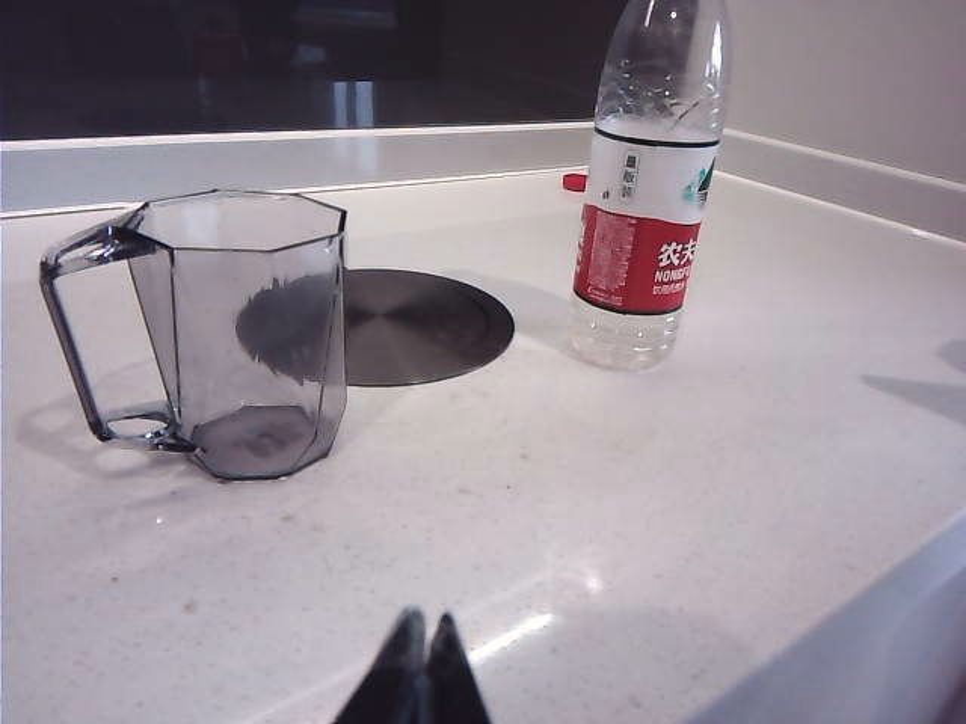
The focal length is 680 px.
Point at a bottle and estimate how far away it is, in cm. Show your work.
Position in the image: (658, 116)
Edge pixels: (589, 173), (707, 189)
Span in the image = sqrt((707 - 589)^2 + (189 - 173)^2) = 119 px
True span ≈ 6.1 cm
Distance = focal length * true span / span in the image = 680 * 6.1 / 119 = 34.9 cm
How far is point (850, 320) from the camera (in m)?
0.49
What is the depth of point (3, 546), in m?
0.24
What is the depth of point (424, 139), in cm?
76.1
